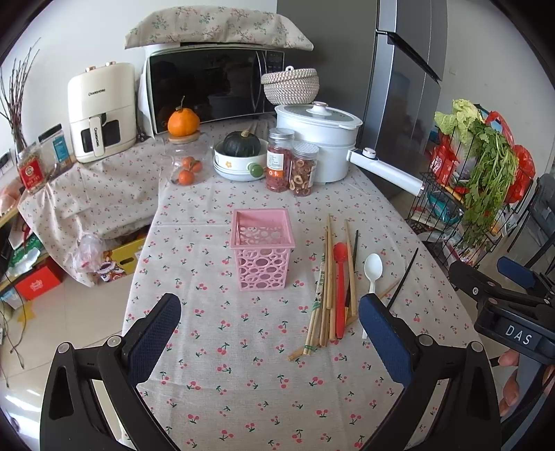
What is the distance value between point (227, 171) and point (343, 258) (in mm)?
346

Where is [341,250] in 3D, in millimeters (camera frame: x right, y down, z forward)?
(130, 30, 378)

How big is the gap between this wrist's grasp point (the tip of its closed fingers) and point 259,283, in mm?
179

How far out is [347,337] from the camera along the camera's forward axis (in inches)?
10.33

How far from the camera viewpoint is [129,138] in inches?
19.97

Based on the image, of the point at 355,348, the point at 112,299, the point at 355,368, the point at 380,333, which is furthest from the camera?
the point at 112,299

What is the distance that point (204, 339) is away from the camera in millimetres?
253

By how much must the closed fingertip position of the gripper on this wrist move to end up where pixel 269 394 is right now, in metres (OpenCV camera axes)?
(-0.002, 0.159, 0.073)

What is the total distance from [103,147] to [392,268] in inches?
29.91

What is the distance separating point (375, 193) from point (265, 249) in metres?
0.444

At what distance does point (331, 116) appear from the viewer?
1.593 feet

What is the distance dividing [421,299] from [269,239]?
29.7 centimetres

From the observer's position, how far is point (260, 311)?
11.51 inches

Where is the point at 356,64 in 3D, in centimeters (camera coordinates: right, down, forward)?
(30.0, -59.9, 52.5)

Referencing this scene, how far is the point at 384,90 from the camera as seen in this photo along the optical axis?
0.508m

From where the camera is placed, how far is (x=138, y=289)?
0.296 meters

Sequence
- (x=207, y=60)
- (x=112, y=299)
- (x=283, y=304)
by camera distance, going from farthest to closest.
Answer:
1. (x=112, y=299)
2. (x=207, y=60)
3. (x=283, y=304)

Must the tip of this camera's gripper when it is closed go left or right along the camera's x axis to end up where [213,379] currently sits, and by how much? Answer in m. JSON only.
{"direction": "left", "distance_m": 0.071}

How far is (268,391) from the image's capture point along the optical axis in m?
0.206

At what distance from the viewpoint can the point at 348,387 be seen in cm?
20.7

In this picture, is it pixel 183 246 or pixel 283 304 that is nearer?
pixel 283 304

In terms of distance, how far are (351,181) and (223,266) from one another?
1.468 feet

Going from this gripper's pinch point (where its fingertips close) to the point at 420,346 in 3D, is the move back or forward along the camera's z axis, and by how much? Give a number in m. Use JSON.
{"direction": "back", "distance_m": 0.071}

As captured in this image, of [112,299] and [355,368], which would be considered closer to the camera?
[355,368]

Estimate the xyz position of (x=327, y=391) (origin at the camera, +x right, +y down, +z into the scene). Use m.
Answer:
(0.070, 0.195, 0.206)

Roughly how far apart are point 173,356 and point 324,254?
30.0 cm

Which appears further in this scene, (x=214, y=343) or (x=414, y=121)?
(x=414, y=121)
